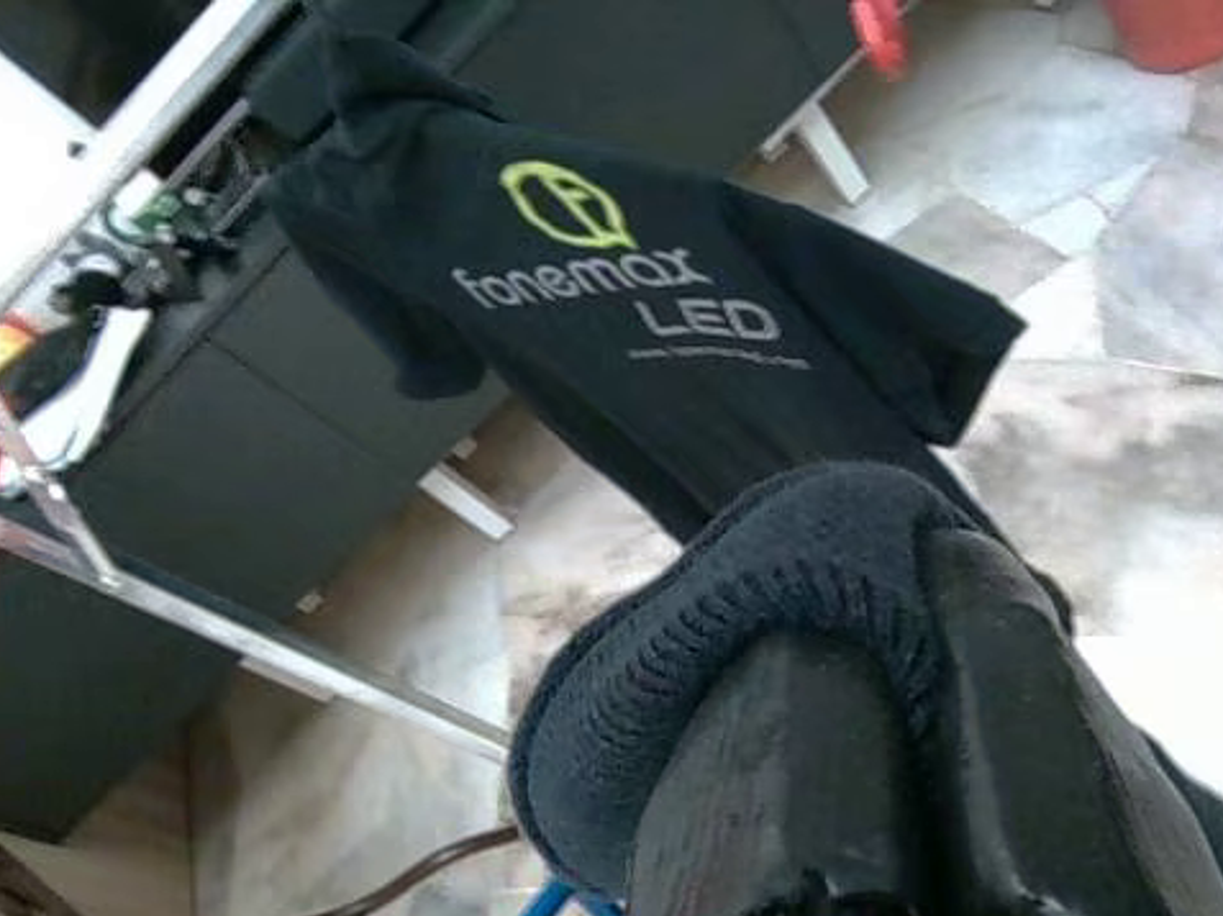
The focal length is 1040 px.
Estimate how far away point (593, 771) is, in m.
0.090
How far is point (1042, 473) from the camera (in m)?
1.132
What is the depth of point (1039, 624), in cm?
7.4
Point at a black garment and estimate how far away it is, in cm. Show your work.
Pixel: (708, 339)
Endpoints: (276, 182), (930, 452)
Apparent size = sqrt((930 - 276)^2 + (452 - 182)^2) = 708 px
Actual size ≈ 45.2 cm
Depth = focal length * actual size / apparent size = 1040 * 45.2 / 708 = 66.4 cm
